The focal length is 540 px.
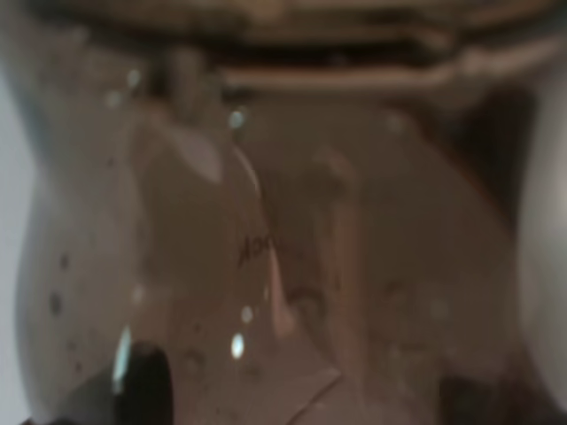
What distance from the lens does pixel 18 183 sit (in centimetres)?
26.3
